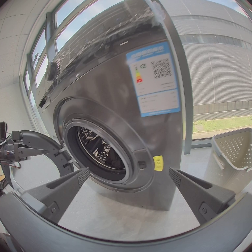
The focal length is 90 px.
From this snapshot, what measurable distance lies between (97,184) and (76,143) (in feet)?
0.922

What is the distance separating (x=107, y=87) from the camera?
0.146 m

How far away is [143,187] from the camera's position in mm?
267

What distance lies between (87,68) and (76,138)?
12.91 inches

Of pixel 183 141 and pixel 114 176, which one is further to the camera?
pixel 114 176

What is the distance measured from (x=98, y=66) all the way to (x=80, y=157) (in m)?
0.410

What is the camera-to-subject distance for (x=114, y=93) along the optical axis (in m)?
0.147

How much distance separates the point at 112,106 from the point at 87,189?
837 millimetres

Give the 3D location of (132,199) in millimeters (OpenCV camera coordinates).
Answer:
(33, 393, 364)

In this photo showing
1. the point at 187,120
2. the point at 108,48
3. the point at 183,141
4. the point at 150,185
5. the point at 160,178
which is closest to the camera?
the point at 108,48

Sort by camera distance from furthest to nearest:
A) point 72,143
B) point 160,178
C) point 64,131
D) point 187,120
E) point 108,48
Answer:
1. point 187,120
2. point 72,143
3. point 64,131
4. point 160,178
5. point 108,48

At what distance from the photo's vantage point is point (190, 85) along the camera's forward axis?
45.7 centimetres

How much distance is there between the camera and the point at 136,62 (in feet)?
0.363

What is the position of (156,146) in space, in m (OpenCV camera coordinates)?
(0.063, 0.042, 0.166)

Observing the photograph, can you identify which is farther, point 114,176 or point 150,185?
point 114,176

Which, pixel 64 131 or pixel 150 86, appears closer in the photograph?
pixel 150 86

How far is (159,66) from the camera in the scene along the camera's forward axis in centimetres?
10.2

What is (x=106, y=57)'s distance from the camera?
0.119m

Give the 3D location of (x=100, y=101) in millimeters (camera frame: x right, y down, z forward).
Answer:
(-52, -51, 166)

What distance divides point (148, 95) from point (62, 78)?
0.707ft

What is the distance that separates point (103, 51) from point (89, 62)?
0.035 metres

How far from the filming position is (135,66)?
4.50 inches

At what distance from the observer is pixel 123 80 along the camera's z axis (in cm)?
13.1
